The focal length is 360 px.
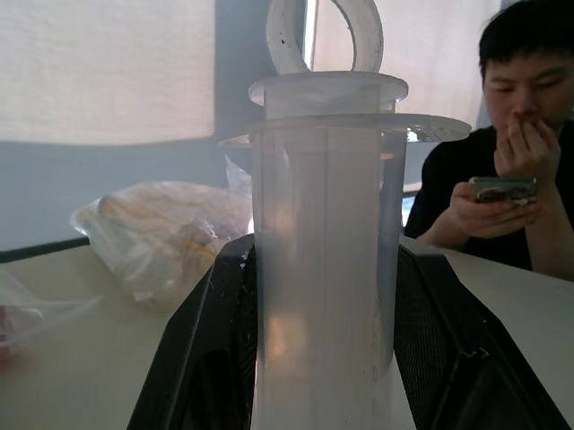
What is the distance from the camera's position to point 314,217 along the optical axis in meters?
0.07

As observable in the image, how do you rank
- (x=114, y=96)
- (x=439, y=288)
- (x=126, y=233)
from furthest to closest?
(x=114, y=96), (x=126, y=233), (x=439, y=288)

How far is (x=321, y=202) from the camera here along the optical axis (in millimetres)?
74

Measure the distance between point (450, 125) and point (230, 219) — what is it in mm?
420

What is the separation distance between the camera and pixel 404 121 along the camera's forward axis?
7.3cm

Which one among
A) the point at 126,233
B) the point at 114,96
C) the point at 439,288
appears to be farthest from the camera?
the point at 114,96

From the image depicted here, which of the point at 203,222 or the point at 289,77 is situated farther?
the point at 203,222

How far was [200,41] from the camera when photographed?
0.80 metres

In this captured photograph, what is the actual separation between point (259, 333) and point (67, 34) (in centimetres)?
75.2

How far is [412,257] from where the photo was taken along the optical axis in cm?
8.1

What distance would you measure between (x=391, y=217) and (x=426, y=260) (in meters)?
0.01

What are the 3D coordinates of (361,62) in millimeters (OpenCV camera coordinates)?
(18, -36, 82)

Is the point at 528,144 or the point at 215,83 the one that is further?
the point at 215,83

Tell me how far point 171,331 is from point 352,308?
0.04m

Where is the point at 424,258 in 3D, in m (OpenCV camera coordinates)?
(0.031, 0.009, 0.079)

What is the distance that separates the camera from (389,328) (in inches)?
3.45

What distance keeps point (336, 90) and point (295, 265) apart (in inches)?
1.54

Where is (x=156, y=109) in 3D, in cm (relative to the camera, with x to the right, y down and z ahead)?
(-28.3, -23.7, 78.0)

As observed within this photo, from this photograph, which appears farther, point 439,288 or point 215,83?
point 215,83

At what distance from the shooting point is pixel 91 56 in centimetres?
66.4

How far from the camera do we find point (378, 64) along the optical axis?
82 mm

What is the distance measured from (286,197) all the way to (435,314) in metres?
0.04

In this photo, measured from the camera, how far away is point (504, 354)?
5.9cm
